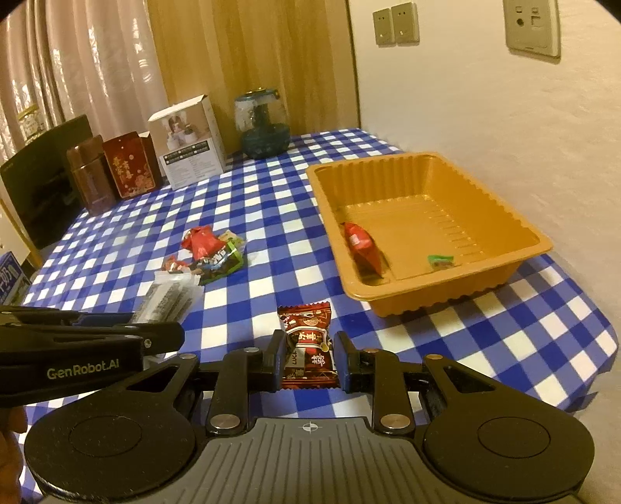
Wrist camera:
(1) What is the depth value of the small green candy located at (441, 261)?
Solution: That's 11.4 inches.
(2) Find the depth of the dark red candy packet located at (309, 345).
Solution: Roughly 5.6 inches.
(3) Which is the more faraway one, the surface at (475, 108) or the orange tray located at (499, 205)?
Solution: The more distant is the surface at (475, 108).
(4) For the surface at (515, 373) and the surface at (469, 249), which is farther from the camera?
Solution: The surface at (469, 249) is more distant.
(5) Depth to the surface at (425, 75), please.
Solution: 16.4 inches, roughly.
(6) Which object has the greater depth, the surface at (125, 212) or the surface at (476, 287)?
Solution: The surface at (125, 212) is farther.
